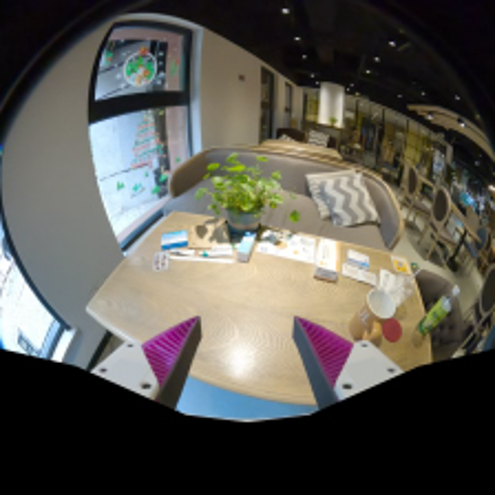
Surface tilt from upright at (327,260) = 89°
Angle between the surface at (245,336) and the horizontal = 0°
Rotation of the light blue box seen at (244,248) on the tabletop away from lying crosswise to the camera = 78°
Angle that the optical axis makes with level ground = 40°
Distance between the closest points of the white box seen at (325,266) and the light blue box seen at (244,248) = 21.2 cm
